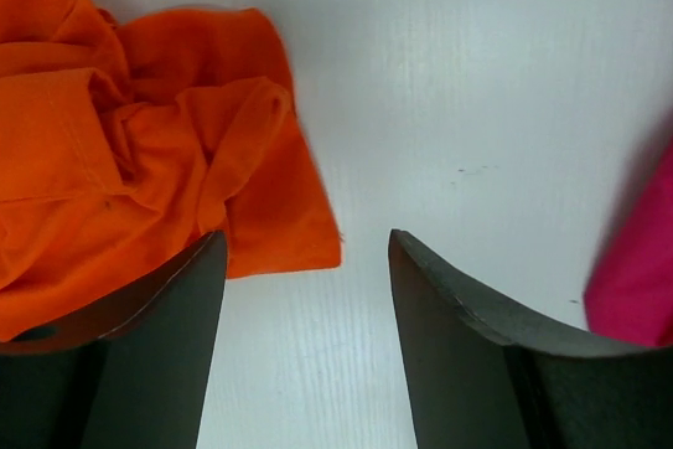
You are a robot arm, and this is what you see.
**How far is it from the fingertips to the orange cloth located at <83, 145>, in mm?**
113

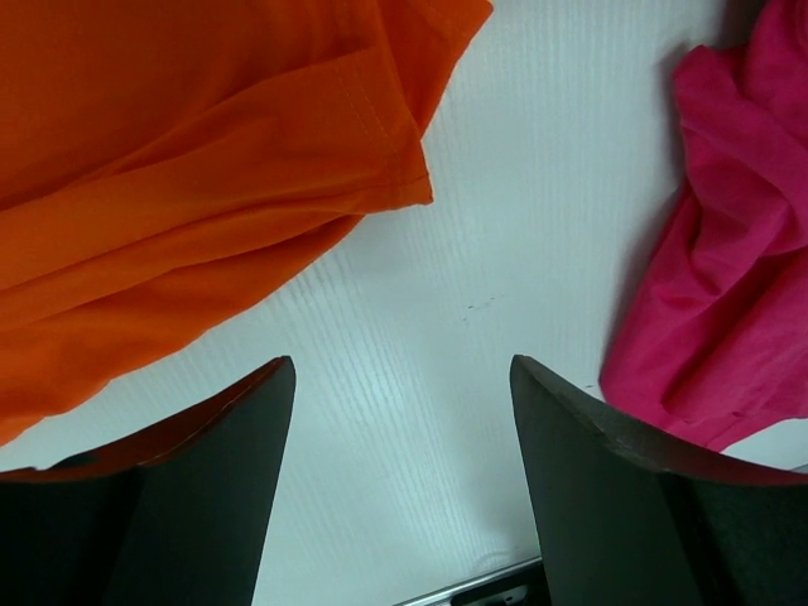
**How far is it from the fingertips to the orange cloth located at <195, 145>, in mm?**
111

